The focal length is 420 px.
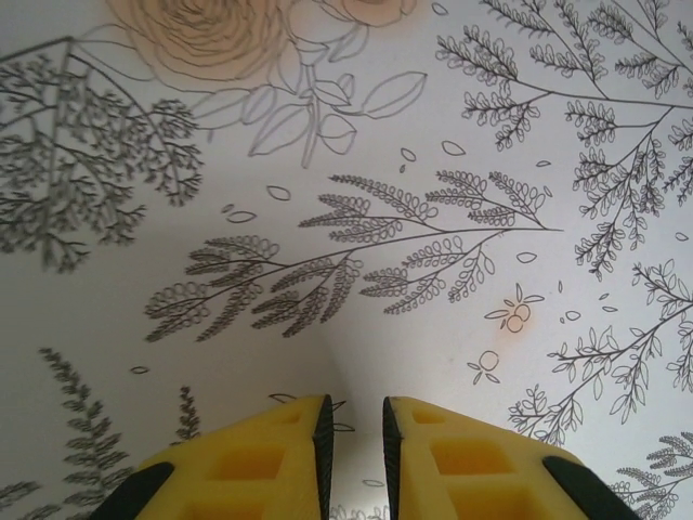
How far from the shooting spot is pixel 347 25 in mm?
103

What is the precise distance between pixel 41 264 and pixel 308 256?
55 mm

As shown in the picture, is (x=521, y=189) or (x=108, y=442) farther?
(x=521, y=189)

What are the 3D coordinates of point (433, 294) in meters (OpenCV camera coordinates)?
(0.022, 0.009, 0.110)

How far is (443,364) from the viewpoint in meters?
0.11

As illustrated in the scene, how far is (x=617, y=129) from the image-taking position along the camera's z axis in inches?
5.05

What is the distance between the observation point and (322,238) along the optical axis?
3.99 inches

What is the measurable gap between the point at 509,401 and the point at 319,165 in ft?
0.27

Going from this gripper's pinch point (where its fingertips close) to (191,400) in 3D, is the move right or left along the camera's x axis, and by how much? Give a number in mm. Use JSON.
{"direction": "left", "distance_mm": 37}

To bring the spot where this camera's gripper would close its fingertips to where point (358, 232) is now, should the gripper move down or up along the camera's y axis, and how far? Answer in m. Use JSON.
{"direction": "up", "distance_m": 0.041}

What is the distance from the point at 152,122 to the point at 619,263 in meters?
0.14

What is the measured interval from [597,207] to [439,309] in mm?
61

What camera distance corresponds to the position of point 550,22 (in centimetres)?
12.1

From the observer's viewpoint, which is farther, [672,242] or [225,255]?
[672,242]

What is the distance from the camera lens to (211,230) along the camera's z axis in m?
0.09

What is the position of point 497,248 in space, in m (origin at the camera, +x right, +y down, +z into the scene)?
(0.040, -0.003, 0.116)

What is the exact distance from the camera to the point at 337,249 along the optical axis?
0.10 m

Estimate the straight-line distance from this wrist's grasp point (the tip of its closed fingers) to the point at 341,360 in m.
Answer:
0.01

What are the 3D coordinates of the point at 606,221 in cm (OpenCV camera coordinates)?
(7.8, -1.2, 12.7)

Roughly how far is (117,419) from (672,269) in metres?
0.16

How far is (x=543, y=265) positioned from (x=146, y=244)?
0.10m

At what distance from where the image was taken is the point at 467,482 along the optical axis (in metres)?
0.06

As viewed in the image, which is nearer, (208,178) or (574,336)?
(208,178)

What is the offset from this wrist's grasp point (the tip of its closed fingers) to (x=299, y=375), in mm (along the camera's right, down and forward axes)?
(-14, -7, 6)

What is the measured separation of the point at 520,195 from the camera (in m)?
0.12
